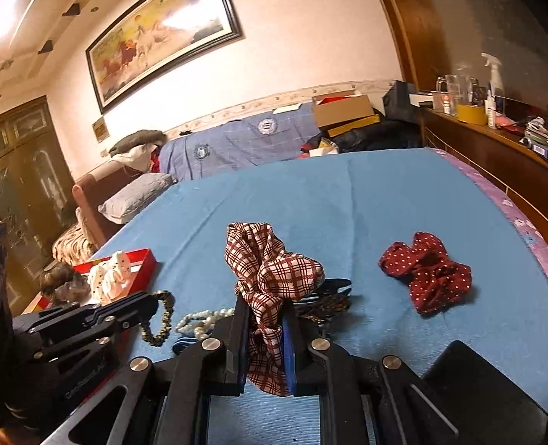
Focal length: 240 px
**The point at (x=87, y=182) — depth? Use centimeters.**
around 137.3 cm

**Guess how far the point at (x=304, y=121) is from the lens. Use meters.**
around 1.519 m

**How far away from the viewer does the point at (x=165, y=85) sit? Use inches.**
around 70.8 in

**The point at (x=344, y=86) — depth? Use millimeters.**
around 1533 mm

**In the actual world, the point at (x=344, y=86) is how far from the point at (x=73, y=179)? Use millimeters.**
around 4014 mm

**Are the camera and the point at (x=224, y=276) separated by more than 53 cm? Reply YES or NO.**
NO

